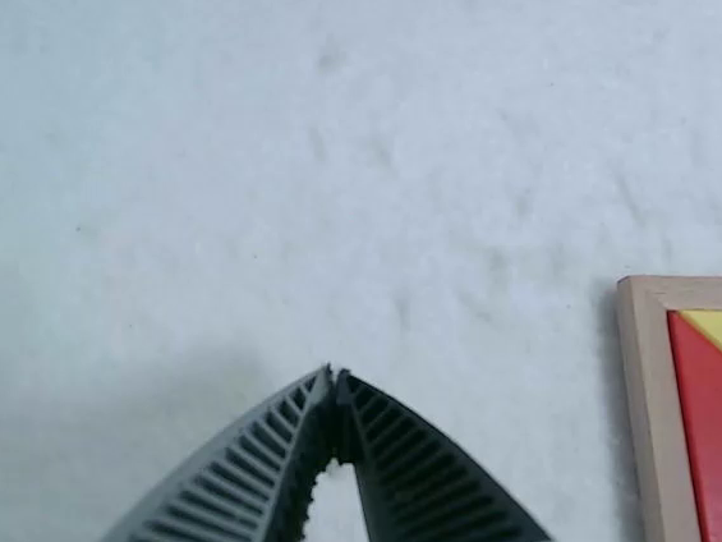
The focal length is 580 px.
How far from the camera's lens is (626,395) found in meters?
0.146

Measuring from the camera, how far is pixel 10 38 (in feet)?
0.528

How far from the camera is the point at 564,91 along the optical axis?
16.8cm

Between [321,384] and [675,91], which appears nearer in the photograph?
[321,384]

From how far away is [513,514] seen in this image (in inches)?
3.55

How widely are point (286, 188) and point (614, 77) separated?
0.327ft

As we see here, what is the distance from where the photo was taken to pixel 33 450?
0.134 metres

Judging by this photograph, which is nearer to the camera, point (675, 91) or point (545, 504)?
point (545, 504)

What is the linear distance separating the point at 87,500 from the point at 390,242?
9.5 cm

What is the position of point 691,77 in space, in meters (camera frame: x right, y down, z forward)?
(0.096, -0.056, 0.171)

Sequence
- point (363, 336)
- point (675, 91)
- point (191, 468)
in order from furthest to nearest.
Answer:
point (675, 91)
point (363, 336)
point (191, 468)

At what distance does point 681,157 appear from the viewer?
0.539 feet

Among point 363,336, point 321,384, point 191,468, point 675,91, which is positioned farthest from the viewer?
point 675,91

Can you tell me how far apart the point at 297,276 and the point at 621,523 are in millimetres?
98

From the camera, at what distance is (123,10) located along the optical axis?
16.6 cm

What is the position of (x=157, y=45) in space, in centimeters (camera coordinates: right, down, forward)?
(-5.7, -6.3, 16.4)

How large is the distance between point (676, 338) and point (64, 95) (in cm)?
17.0

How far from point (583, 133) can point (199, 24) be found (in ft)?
0.370

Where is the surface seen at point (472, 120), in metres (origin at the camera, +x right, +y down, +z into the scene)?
(0.031, -0.042, 0.164)

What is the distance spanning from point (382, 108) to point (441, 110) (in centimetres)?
1.7

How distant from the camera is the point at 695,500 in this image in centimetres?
13.6

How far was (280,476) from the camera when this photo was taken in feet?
0.320

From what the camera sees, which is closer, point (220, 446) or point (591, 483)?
point (220, 446)
